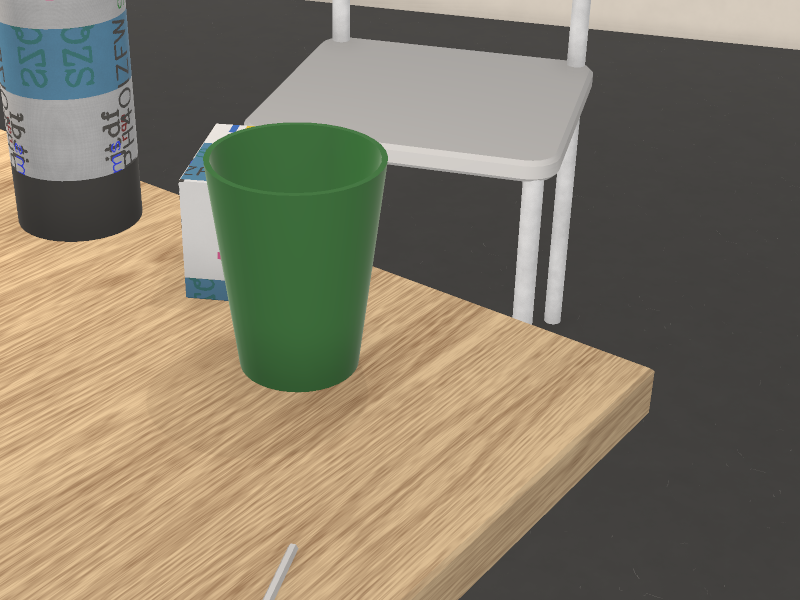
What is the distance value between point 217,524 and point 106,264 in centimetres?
25.2

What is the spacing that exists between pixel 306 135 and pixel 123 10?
16.8 cm

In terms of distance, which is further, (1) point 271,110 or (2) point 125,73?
(1) point 271,110

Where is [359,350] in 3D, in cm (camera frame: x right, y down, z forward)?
(-2.1, 2.6, 67.0)

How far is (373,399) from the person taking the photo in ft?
2.132

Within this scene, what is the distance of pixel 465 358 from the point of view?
2.248 ft

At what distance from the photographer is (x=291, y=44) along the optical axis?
3.507m

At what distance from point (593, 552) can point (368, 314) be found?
1.097 metres

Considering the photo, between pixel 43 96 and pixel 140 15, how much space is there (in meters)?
3.075

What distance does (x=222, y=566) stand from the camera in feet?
1.773

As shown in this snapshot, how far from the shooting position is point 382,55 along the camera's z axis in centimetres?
205.3

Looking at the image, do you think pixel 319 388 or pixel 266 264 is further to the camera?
pixel 319 388

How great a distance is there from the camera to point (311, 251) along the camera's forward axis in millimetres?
605

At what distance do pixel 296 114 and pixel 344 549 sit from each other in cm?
133.3

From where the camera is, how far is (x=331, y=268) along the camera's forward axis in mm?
615

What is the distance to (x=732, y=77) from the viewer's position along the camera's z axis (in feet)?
11.019

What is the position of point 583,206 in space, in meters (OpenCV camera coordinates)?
(0.373, -0.190, 2.665)

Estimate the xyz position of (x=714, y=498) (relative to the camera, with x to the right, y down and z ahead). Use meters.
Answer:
(0.441, 0.278, 1.840)

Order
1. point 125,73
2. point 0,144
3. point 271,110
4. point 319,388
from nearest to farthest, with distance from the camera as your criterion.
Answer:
point 319,388, point 125,73, point 0,144, point 271,110

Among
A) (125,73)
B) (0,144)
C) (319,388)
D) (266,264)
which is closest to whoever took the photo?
(266,264)

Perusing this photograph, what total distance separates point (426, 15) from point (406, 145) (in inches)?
82.95

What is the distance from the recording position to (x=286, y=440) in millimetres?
618
